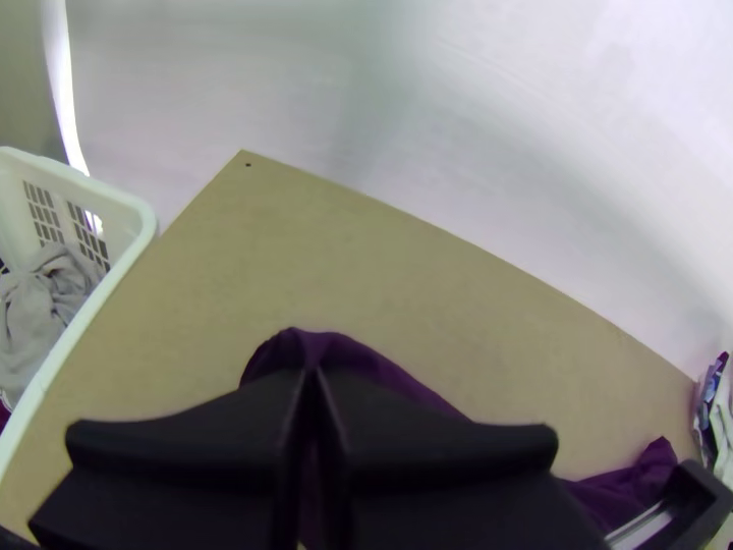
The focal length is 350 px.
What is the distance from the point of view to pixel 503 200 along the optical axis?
1.572 ft

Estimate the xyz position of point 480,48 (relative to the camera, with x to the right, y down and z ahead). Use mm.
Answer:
(144, -262, 335)

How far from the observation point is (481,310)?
1.215ft

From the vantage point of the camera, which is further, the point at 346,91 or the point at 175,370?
the point at 346,91

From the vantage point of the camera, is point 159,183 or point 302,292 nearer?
point 302,292

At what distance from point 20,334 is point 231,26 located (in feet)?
1.662

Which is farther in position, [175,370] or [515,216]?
[515,216]

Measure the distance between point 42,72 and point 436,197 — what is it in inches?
29.48

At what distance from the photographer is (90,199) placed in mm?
317

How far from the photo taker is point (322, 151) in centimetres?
48.3

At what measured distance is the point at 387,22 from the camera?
333 millimetres

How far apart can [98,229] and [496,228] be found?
1.860 feet

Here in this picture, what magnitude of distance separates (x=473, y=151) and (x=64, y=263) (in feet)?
1.940

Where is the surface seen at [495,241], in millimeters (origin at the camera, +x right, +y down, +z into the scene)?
(207, -52, 533)

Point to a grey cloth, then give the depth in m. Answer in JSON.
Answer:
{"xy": [39, 315], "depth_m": 0.304}

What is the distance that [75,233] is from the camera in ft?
1.214

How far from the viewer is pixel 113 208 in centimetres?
31.9

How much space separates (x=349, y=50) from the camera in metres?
0.366
